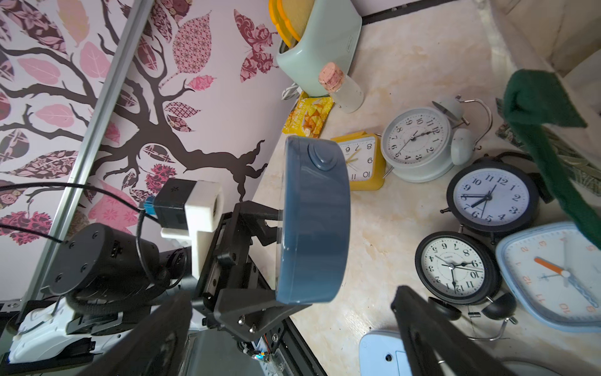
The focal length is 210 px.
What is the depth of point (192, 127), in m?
0.62
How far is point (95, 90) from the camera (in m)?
0.48
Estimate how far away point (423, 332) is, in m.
0.08
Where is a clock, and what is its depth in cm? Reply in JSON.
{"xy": [360, 144], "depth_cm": 44.6}
